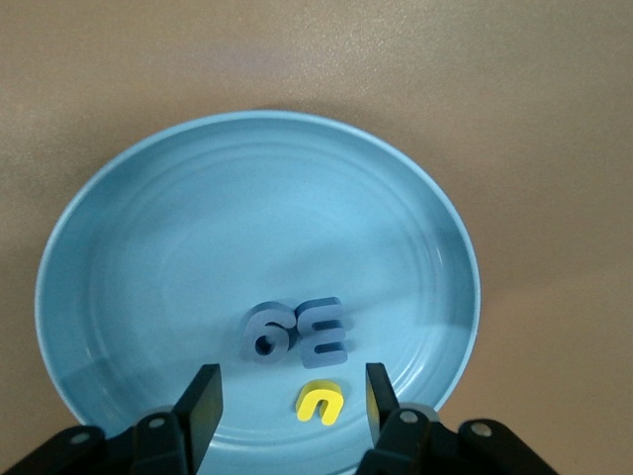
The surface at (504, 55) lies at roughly 6.7 in from the camera.
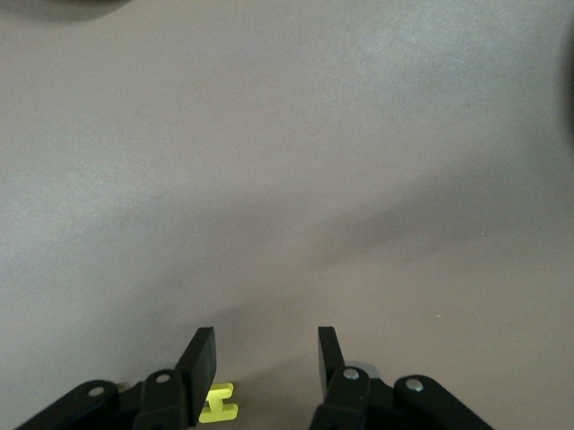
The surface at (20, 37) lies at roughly 9.0 in from the camera.
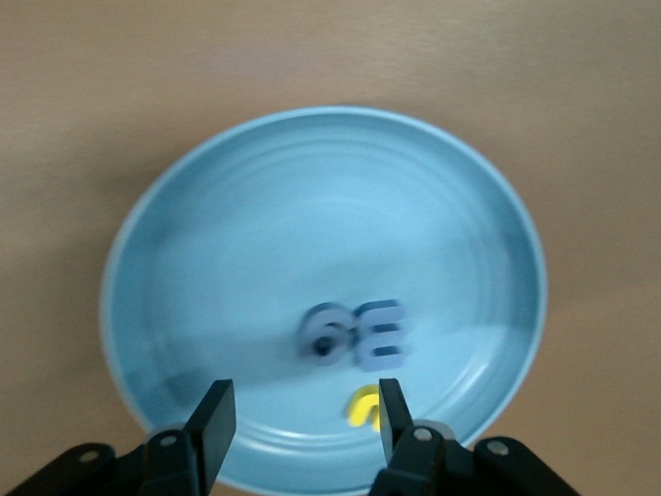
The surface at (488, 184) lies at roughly 6.7 in from the camera.
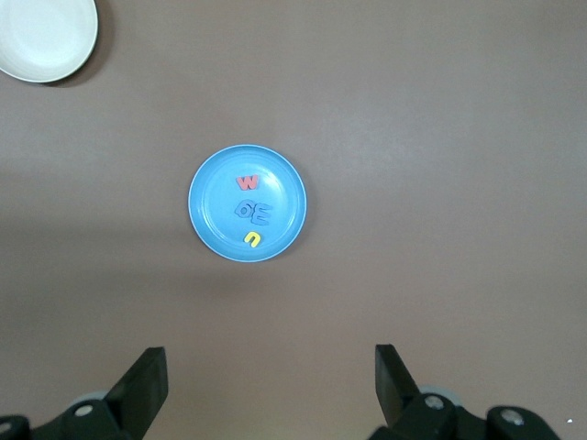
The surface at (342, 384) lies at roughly 25.9 in from the camera.
